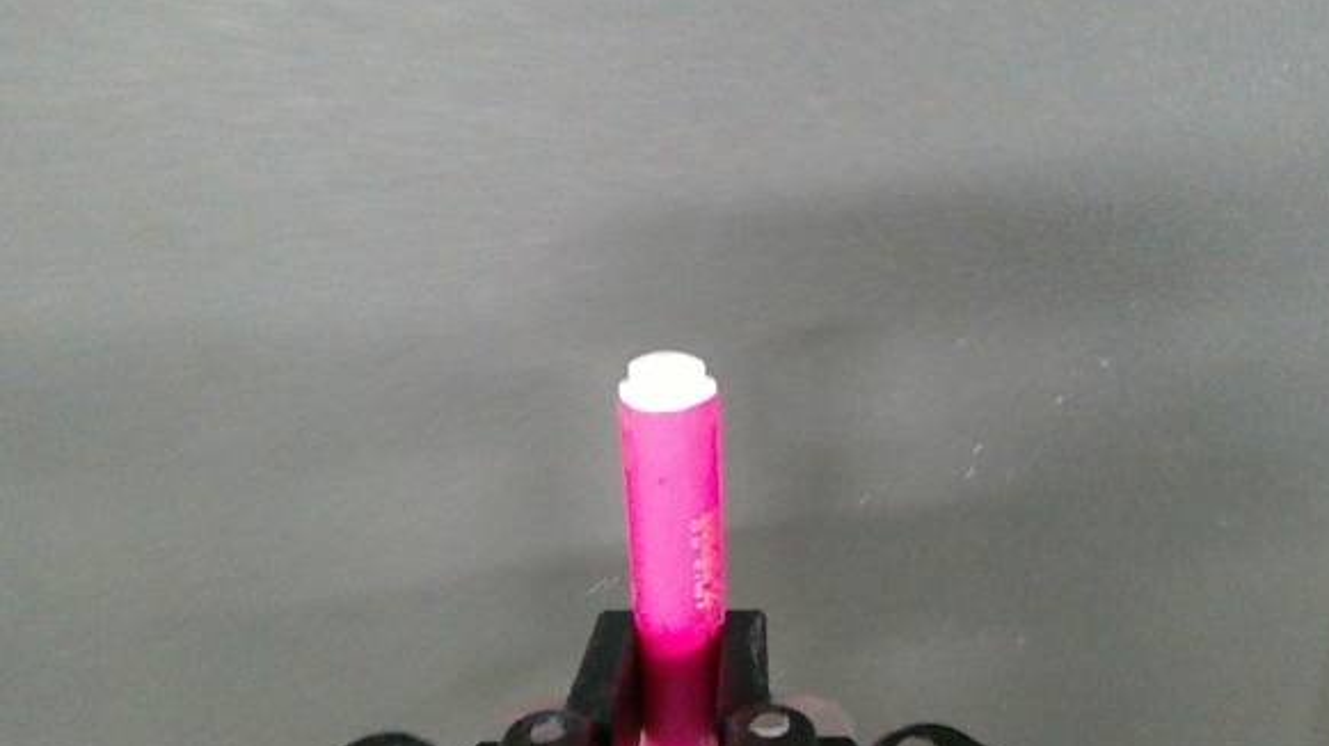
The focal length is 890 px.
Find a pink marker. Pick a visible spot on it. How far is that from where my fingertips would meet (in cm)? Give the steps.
Where the fingertips would meet: pixel (683, 702), depth ≈ 16.4 cm
Pink marker: pixel (669, 392), depth ≈ 13.1 cm
Ahead = object depth - fingertip depth = 13.1 - 16.4 = -3.3 cm
Right of the fingertips ≈ 0.0 cm
Down from the fingertips ≈ -5.8 cm
Distance = √(ahead² + right² + down²) = √((-3.3)² + 0.0² + (-5.8)²) = 6.7 cm
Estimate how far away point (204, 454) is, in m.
0.19
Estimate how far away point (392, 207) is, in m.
0.18
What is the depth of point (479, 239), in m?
0.18
